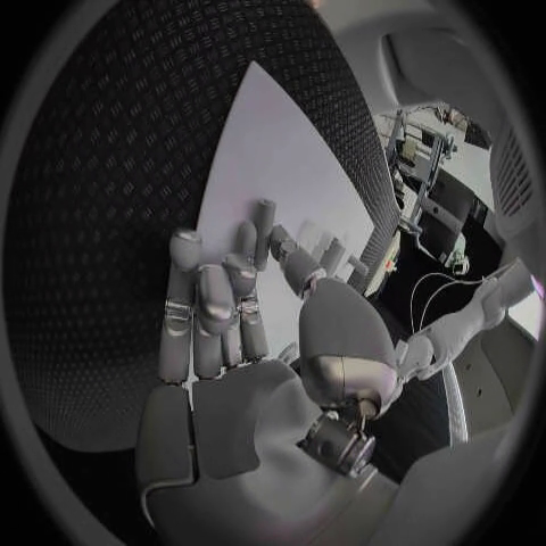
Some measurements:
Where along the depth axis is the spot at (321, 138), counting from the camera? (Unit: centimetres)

The camera is 11.6 cm from the spot at (321, 138).

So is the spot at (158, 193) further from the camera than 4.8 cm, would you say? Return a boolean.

true

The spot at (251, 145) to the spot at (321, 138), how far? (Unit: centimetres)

It comes to 7.3 cm.

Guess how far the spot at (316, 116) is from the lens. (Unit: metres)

0.105 m from the camera.

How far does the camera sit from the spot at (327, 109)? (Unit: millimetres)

Its depth is about 106 mm.

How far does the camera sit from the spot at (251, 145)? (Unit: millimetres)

Around 90 mm.

